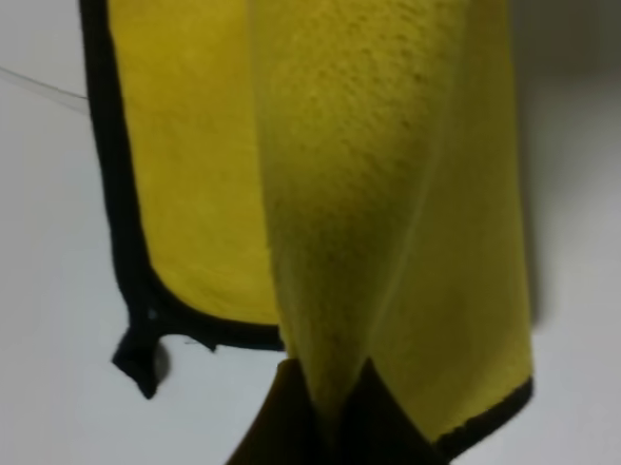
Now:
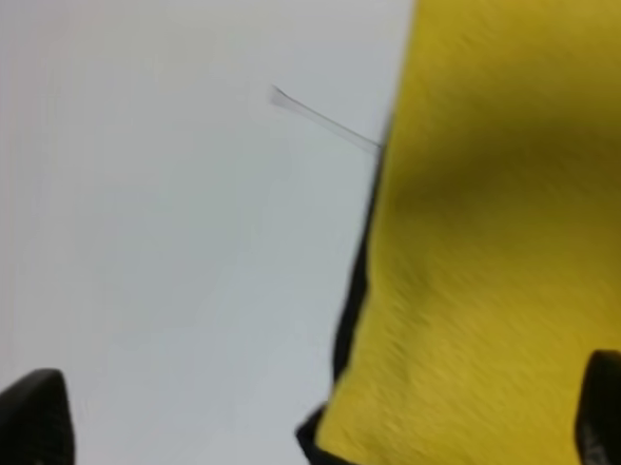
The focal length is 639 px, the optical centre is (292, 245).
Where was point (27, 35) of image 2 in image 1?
out of view
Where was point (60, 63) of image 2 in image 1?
out of view
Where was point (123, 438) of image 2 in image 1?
out of view
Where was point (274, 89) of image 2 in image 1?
out of view
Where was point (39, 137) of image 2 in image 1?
out of view
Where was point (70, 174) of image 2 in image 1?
out of view
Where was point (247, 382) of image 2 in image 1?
out of view
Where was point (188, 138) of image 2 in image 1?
out of view
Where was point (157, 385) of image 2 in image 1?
out of view
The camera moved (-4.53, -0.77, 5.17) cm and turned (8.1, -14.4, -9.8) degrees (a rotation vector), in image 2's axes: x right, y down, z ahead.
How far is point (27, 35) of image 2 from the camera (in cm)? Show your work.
Match in image 1: out of view, so can't triangulate
Depth by eye ≈ 30.1 cm
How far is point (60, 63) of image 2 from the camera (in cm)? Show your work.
Match in image 1: out of view, so can't triangulate
Depth by eye ≈ 28.9 cm
